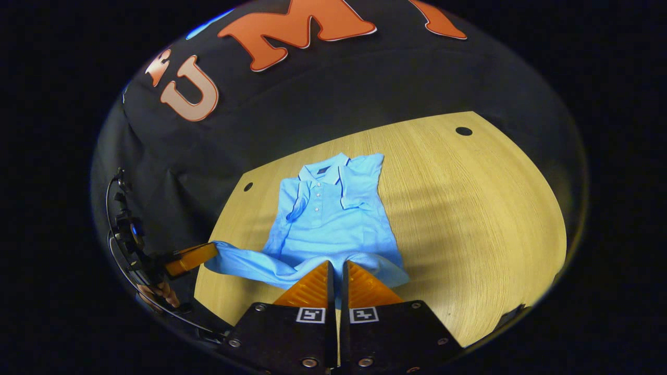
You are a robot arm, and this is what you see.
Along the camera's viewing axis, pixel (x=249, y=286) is 29 cm out.
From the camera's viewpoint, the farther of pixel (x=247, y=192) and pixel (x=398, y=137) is pixel (x=247, y=192).
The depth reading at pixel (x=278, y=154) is 66 cm.
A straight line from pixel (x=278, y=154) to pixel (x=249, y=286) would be 56 cm long.
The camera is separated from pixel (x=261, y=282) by 30 cm.
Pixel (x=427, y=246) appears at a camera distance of 23 cm.
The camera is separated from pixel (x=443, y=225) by 24 cm.
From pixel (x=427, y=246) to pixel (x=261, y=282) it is 34 cm.
